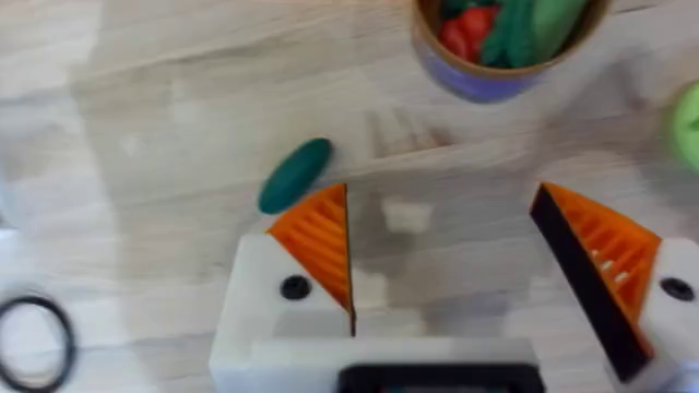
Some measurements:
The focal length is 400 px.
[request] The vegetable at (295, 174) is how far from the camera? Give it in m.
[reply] I'd estimate 0.363 m.
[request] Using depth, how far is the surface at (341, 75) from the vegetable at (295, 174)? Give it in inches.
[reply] It comes to 4.8 in.
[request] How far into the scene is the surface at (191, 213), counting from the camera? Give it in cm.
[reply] Roughly 41.3 cm from the viewpoint.
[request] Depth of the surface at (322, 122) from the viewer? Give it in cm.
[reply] About 40.4 cm.
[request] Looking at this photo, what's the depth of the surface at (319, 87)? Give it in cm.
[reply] It's roughly 41.1 cm from the lens.
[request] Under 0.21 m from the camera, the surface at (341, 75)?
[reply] no
